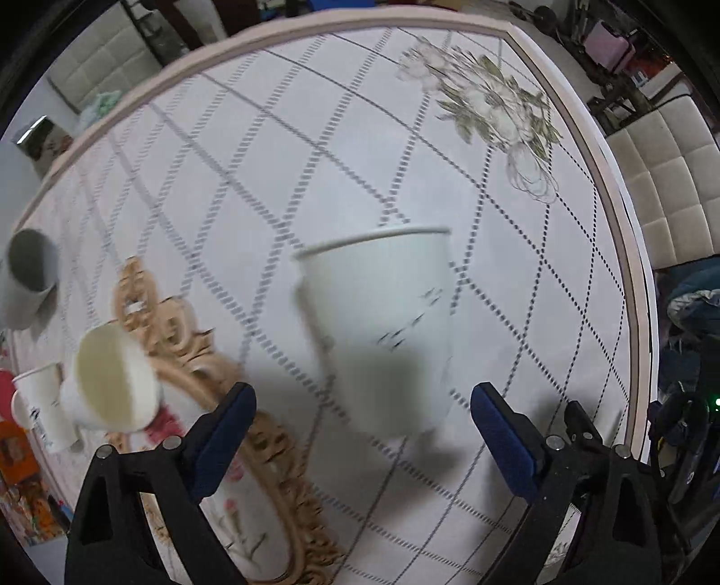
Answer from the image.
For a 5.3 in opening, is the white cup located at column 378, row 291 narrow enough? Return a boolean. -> True
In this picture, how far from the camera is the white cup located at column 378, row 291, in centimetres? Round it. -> 10 cm
